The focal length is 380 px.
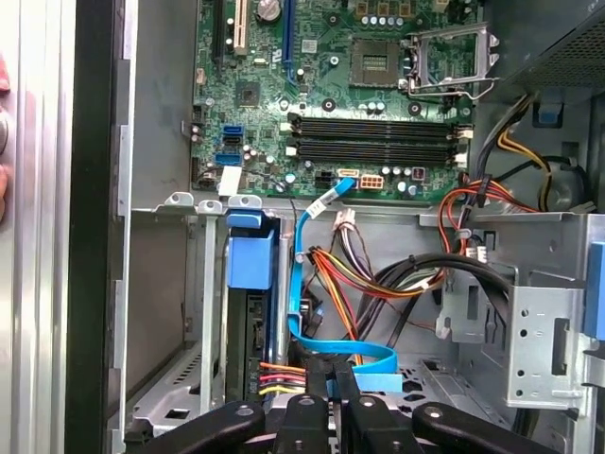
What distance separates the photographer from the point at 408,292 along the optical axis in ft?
0.921

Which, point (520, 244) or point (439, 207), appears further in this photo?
point (439, 207)

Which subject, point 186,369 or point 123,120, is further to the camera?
point 186,369

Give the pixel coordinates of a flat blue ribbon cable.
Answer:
(326, 346)

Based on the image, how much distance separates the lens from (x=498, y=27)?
0.979 feet

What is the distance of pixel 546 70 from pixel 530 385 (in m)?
0.218

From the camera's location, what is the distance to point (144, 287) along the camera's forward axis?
257mm

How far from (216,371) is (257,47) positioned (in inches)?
10.75

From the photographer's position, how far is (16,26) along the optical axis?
1.164 ft

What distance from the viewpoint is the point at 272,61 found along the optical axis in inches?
13.06

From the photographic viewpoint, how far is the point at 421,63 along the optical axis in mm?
320

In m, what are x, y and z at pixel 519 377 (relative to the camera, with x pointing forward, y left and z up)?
(0.185, -0.108, -0.073)

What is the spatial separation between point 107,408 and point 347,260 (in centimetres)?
21.8

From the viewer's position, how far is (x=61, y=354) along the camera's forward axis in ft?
1.192

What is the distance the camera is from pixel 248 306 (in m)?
0.199

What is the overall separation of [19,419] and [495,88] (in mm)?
537

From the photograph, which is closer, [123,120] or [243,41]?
[123,120]

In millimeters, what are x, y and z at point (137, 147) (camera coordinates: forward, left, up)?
(240, 106, 55)
